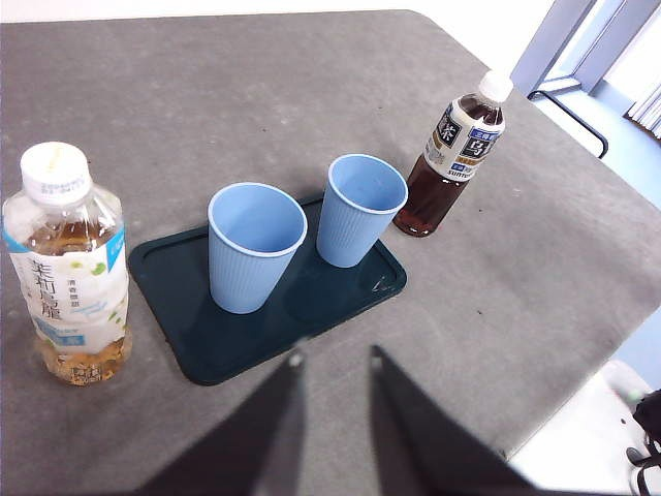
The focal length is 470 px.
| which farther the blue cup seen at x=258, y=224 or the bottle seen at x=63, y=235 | The blue cup |
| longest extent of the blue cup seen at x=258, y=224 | 11.8 centimetres |
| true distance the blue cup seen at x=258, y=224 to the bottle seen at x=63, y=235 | 20.7 centimetres |
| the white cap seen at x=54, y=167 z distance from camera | 23.6 centimetres |
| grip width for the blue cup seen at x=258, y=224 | 7.7 centimetres |
